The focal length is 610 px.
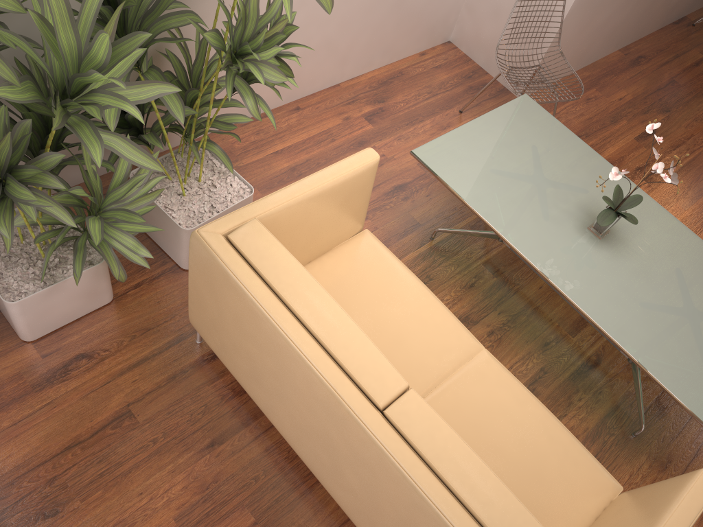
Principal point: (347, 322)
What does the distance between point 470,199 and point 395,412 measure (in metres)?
1.34

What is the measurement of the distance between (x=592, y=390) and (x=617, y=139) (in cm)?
214

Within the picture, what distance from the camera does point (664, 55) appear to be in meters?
5.06

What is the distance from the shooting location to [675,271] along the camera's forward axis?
284cm

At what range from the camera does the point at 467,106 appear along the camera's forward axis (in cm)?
400

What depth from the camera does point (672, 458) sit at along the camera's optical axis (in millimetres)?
2966

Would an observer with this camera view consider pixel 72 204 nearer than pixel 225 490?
Yes

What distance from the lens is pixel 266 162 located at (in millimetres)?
3412

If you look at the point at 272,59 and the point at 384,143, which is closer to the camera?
the point at 272,59

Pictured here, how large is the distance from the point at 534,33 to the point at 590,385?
2375 millimetres

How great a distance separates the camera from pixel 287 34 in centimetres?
232

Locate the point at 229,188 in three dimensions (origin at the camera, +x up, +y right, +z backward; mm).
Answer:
(636, -557, -2874)

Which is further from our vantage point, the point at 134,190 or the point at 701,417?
the point at 701,417

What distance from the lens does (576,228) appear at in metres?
2.85

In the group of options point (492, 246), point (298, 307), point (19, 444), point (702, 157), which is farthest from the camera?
point (702, 157)

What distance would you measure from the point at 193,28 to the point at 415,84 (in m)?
1.75

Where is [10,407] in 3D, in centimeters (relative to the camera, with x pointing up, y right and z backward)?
(-34, -134, -241)

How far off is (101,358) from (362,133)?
6.82 ft

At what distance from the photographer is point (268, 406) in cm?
235

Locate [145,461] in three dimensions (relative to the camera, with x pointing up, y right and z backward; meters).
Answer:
(-0.55, -0.80, -2.41)

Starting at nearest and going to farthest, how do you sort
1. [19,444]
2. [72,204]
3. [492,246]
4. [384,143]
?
[72,204]
[19,444]
[492,246]
[384,143]

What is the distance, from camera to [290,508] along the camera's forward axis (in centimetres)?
244

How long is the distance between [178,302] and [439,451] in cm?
155
